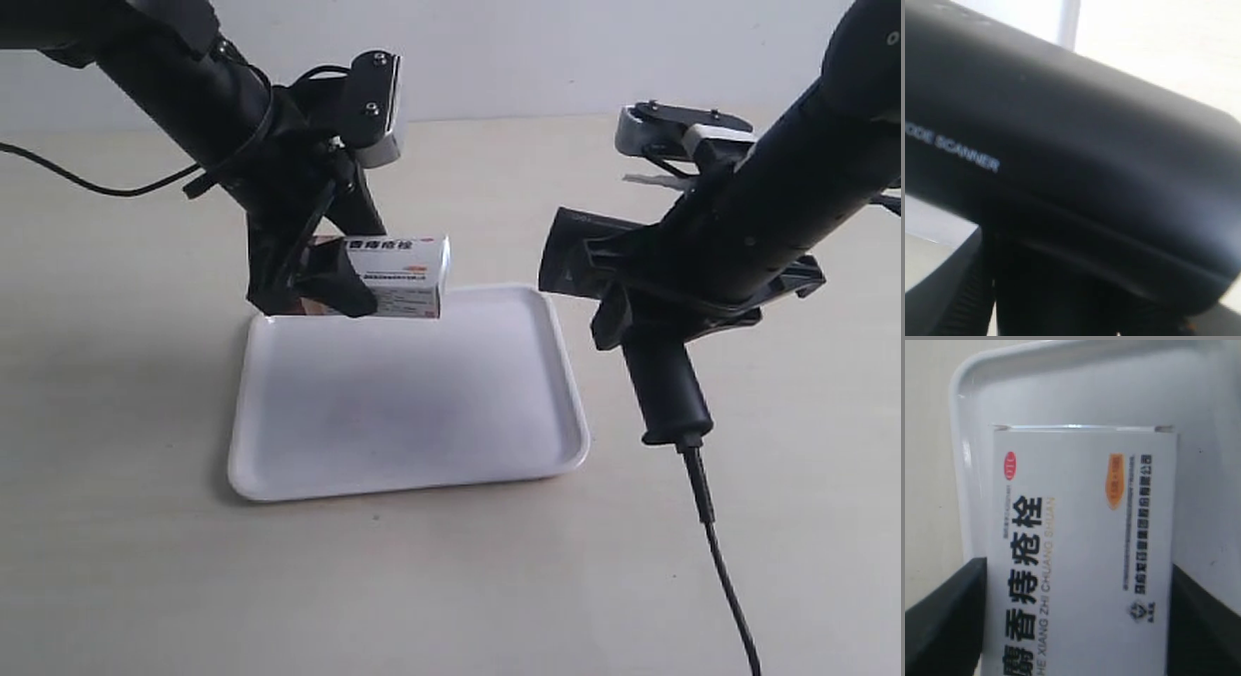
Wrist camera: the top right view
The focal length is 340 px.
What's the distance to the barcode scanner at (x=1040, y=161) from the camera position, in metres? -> 0.059m.
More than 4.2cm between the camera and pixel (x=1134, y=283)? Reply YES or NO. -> YES.
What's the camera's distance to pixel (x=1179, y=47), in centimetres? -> 19.3cm.
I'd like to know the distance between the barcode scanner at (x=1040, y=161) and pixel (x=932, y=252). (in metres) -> 0.224m.
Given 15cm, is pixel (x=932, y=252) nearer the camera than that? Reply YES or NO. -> NO.
